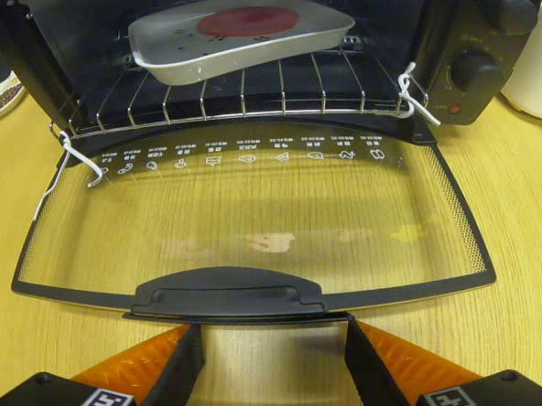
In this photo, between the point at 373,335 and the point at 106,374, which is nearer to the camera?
the point at 106,374

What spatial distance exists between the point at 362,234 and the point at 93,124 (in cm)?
20.9

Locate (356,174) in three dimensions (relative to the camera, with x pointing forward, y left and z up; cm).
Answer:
(19.6, -5.9, 2.3)

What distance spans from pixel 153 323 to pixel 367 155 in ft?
0.628

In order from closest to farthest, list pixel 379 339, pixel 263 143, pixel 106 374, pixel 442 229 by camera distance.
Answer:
pixel 106 374 < pixel 379 339 < pixel 442 229 < pixel 263 143

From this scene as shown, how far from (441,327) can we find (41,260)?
27.0cm

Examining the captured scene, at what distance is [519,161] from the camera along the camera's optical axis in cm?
19.8

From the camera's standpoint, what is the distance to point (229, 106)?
0.184 metres

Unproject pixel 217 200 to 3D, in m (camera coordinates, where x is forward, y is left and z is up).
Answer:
(0.190, 0.035, 0.002)

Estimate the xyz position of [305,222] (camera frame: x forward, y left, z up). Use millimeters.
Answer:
(174, -20, -13)

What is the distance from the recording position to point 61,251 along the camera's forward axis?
17.2cm

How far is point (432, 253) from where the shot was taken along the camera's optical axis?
155 millimetres

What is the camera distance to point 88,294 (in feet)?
0.459

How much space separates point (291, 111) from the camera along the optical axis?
186 millimetres

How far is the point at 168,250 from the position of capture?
169 millimetres

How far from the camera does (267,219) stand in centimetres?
17.7

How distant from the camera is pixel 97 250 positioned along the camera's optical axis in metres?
0.172

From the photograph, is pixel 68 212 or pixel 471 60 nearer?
pixel 471 60

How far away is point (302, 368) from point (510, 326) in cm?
13.2

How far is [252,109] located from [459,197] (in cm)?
15.9

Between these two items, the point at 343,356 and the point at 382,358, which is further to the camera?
the point at 343,356

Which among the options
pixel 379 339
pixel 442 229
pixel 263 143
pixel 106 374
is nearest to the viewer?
pixel 106 374

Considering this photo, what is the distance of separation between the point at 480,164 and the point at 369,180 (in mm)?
109
